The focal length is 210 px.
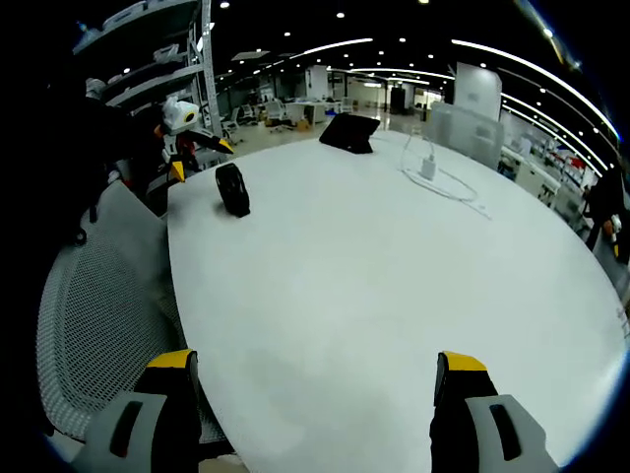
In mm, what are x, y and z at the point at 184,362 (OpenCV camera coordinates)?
(-71, 60, 84)

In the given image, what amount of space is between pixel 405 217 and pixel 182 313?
1.256 ft

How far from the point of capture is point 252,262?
0.921 ft

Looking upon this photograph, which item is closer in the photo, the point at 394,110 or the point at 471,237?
the point at 471,237

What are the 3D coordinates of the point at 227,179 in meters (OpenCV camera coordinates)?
(-0.169, -0.132, 0.354)

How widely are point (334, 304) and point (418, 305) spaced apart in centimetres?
10.3

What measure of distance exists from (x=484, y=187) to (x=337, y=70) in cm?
577.2

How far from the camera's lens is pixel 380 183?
446 mm

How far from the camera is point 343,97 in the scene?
446.9 centimetres

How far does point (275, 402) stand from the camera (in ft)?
0.496

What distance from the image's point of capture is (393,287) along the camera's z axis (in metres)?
0.246

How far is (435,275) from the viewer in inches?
10.07

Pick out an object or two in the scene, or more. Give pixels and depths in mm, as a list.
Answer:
- tape measure (233, 188): 355 mm

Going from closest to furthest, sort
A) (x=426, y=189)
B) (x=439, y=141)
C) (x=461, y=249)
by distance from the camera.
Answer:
1. (x=461, y=249)
2. (x=426, y=189)
3. (x=439, y=141)

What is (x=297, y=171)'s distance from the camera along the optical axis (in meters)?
0.497

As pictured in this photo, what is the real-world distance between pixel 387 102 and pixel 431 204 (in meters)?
5.905

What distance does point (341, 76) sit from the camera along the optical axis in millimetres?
4133

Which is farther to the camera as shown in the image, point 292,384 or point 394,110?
point 394,110
